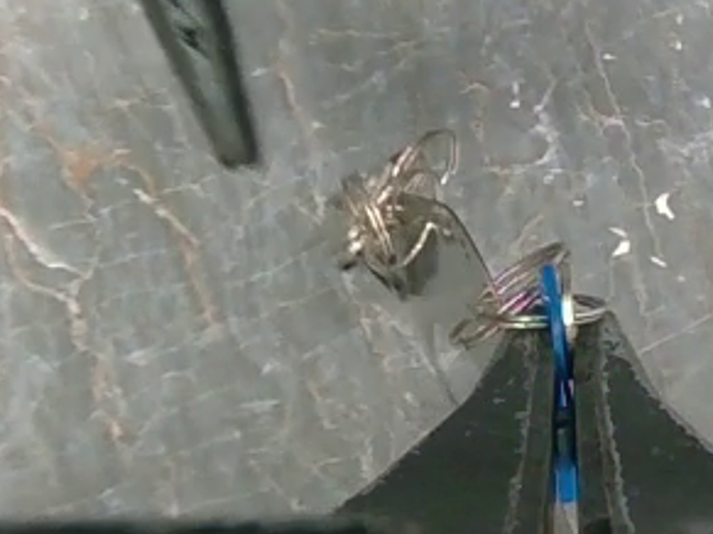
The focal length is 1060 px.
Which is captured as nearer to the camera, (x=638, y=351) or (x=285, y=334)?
(x=285, y=334)

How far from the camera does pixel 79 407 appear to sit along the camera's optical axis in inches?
14.54

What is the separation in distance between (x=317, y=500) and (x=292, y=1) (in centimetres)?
17.5

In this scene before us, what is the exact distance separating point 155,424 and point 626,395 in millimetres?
288

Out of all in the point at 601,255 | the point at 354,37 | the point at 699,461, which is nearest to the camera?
the point at 699,461

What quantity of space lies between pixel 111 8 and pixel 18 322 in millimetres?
104

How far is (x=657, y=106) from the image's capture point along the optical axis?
0.407m

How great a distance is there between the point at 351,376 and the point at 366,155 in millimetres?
79

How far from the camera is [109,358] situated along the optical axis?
370 millimetres

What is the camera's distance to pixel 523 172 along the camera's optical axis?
397mm

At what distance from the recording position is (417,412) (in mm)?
397

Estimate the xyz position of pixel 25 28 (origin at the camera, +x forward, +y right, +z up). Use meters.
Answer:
(0.354, -0.100, 0.075)

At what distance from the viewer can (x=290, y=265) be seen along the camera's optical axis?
380 millimetres

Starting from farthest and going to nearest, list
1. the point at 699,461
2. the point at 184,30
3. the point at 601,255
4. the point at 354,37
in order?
1. the point at 601,255
2. the point at 354,37
3. the point at 184,30
4. the point at 699,461

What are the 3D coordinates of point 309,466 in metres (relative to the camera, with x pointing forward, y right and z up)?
(0.389, -0.014, -0.070)

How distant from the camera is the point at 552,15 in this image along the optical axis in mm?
393

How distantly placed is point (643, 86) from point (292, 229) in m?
0.148

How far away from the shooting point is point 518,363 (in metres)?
0.118

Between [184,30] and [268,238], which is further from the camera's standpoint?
[268,238]

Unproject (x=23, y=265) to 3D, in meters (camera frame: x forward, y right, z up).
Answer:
(0.361, -0.101, 0.001)

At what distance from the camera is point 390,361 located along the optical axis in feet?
1.287

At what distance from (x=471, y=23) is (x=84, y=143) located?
5.45 inches
